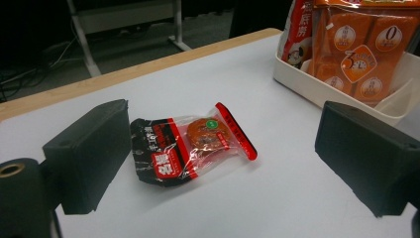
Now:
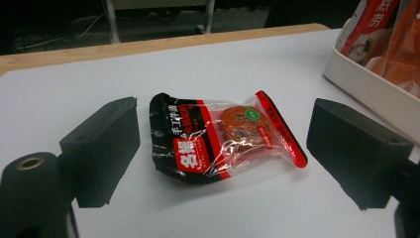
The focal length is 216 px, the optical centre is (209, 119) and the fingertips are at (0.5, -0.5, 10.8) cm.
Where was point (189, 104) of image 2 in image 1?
[161, 123]
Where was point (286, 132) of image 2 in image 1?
[241, 134]
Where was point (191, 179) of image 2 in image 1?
[168, 184]
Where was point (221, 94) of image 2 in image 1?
[188, 109]
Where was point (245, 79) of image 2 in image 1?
[208, 92]
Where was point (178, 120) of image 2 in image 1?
[154, 138]
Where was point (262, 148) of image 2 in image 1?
[221, 150]
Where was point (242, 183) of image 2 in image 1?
[208, 180]
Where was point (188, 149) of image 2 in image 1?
[164, 160]
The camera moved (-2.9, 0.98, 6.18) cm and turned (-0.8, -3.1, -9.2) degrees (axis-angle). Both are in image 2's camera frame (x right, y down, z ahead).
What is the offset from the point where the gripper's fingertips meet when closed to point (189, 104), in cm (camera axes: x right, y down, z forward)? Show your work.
In image 1: (161, 123)
Lens distortion: small
Corrected for the turn = (161, 123) rotated by (0.8, 3.1, 9.2) degrees = (173, 113)
Disparity in x = 173 − 189 = -16 px
Pixels from centre = 173 − 209 = -36 px
Depth = (focal length × move right − pixels from centre × move ahead) ÷ disparity = (216 × (-2.9) − (-36) × 6.18) ÷ (-16) = (-626.4 − (-222.48)) ÷ (-16) = -403.92 ÷ (-16) = 25.2 cm
Right of the camera = (x − centre x) × depth ÷ focal length = (189 − 209) × 25.2 ÷ 216 = -2.3 cm
Down from the camera = (y − centre y) × depth ÷ focal length = (104 − 119) × 25.2 ÷ 216 = -1.8 cm
From the fingertips = (right, down, depth) − fingertips = (-2.3, -1.8, 25.2) − (0.5, -0.5, 10.8) = (-2.8, -1.3, 14.4) cm
Is that point where the fingertips would close? no
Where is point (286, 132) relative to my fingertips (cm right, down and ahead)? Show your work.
In image 1: (241, 134)
Lens distortion: small
Corrected for the turn = (241, 134) rotated by (0.8, 3.1, 9.2) degrees = (250, 137)
Disparity in x = 250 − 286 = -36 px
Pixels from centre = 250 − 209 = 41 px
Depth = (focal length × move right − pixels from centre × move ahead) ÷ disparity = (216 × (-2.9) − 41 × 6.18) ÷ (-36) = (-626.4 − 253.38) ÷ (-36) = -879.78 ÷ (-36) = 24.4 cm
Right of the camera = (x − centre x) × depth ÷ focal length = (286 − 209) × 24.4 ÷ 216 = 8.7 cm
Down from the camera = (y − centre y) × depth ÷ focal length = (132 − 119) × 24.4 ÷ 216 = 1.5 cm
From the fingertips = (right, down, depth) − fingertips = (8.7, 1.5, 24.4) − (0.5, -0.5, 10.8) = (8.2, 2.0, 13.6) cm
Is that point where the fingertips would close? no
